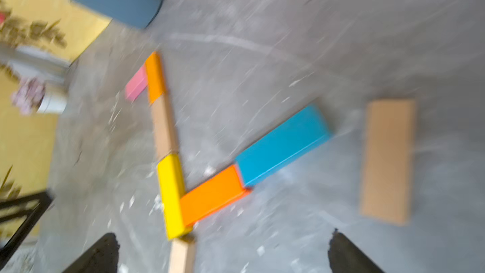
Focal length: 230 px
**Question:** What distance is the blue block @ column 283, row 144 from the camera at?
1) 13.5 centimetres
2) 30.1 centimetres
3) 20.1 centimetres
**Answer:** 3

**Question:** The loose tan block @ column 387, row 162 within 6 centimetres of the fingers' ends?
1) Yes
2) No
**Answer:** 2

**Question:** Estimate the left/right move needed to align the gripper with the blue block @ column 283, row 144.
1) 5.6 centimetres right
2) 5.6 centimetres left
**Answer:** 1

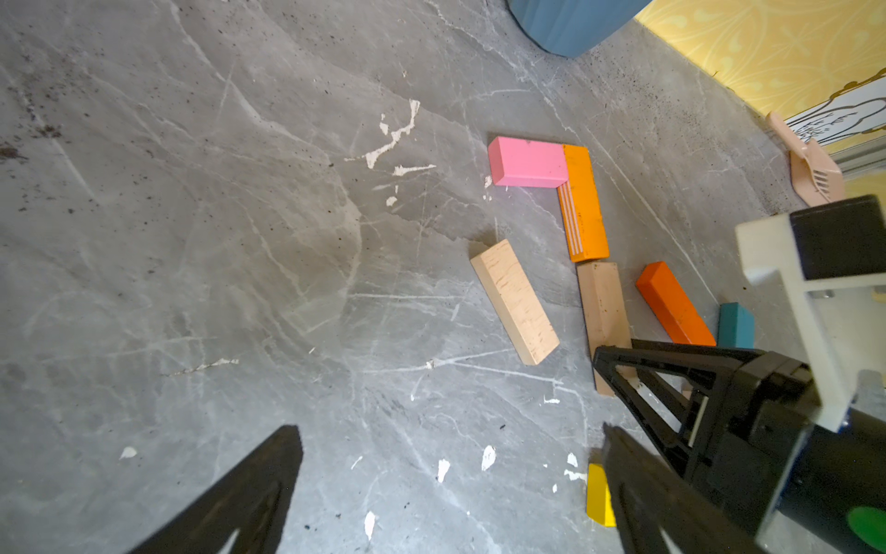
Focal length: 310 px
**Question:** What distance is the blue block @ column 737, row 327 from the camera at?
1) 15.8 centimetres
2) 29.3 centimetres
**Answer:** 2

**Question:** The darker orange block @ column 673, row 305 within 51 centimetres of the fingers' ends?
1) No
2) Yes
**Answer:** 2

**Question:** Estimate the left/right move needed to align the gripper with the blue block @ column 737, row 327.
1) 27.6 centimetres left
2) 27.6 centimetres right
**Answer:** 2

